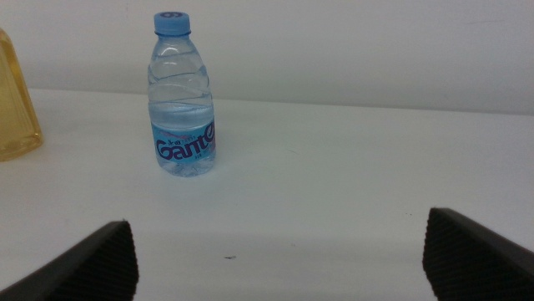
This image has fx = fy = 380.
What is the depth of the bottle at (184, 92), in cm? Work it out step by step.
True size ≈ 6.0 cm
Edges: (148, 96), (209, 91)
Size in pixels = √((209 - 148)² + (96 - 91)²) = 61 px
Depth = focal length · true size / size in pixels = 380 · 6.0 / 61 = 37.4 cm
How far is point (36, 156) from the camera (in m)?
0.433
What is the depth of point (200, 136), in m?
0.377
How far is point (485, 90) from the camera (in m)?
0.640
